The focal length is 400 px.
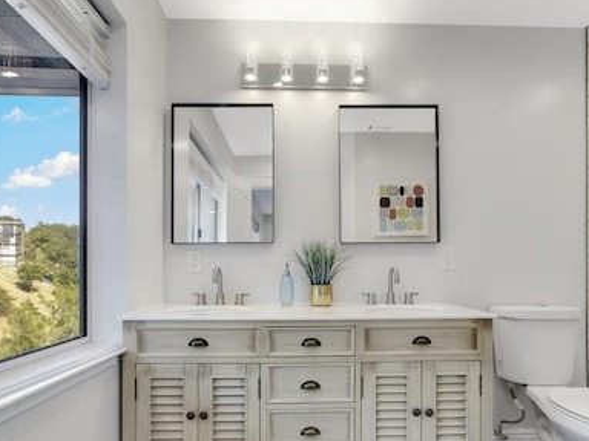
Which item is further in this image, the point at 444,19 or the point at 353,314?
the point at 444,19

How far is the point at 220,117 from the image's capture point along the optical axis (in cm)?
219

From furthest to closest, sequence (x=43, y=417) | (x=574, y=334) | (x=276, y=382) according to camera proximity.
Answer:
1. (x=574, y=334)
2. (x=276, y=382)
3. (x=43, y=417)

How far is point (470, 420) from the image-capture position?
1.61 metres

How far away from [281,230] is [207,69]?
0.97 meters

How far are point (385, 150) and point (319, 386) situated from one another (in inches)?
51.2

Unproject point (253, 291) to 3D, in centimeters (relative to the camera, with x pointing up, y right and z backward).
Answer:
(-40, -22, -215)

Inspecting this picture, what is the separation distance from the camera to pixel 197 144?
2163 mm

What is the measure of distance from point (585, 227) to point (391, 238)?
1.11 m

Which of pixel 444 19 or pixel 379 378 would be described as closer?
pixel 379 378

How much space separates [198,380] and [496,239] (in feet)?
5.75

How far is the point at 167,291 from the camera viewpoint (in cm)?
212

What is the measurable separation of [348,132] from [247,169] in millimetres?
592

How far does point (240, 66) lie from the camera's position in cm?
225

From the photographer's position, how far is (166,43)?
223 cm

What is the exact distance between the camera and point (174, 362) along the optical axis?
1.55 metres

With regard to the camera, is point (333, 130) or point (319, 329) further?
point (333, 130)

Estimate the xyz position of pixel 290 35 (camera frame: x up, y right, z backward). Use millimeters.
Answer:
(1006, -25, -2272)

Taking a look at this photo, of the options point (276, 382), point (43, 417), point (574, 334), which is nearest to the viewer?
point (43, 417)

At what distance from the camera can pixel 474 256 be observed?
2248 millimetres

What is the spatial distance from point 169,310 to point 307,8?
1.68 meters

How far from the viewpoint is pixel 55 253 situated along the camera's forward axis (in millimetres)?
1417

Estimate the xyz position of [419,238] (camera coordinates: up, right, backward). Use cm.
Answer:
(-11, 68, -220)
